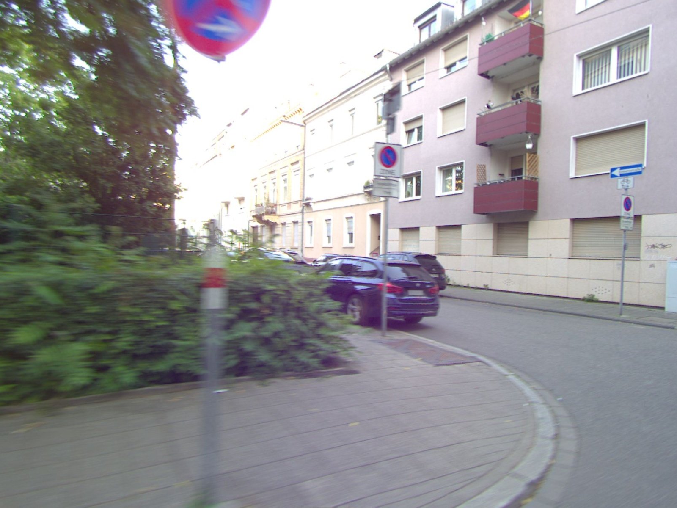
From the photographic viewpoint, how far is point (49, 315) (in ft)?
11.5

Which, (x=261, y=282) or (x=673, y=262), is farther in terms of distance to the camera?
(x=673, y=262)

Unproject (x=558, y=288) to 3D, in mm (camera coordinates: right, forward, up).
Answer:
(7914, 15220, -1199)

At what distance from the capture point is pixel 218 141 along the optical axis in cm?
216

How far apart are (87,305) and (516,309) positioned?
1129cm

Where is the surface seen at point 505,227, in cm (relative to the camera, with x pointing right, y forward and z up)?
(690, 1744, 103)

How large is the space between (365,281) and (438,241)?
42.4 feet

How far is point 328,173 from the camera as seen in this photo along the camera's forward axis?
2983 centimetres

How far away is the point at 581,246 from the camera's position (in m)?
14.8

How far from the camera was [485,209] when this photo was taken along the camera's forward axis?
17554mm

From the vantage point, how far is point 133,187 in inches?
538

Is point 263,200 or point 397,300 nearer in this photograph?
point 397,300

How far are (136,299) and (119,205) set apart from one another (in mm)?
11571

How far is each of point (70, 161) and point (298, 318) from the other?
48.8 ft

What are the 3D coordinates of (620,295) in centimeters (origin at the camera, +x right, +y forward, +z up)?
(895, 1348, -127)

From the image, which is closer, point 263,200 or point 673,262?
point 673,262

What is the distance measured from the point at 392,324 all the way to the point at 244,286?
5.29 meters

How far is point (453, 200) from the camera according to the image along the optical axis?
1944 centimetres

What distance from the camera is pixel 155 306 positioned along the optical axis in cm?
400

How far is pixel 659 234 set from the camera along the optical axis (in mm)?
12657

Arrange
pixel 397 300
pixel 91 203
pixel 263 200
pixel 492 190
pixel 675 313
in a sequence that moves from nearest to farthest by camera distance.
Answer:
pixel 397 300 → pixel 675 313 → pixel 91 203 → pixel 492 190 → pixel 263 200

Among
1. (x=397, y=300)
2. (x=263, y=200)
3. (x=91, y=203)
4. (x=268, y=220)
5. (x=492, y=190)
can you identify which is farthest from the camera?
(x=268, y=220)

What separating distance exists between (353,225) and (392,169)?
1903 centimetres
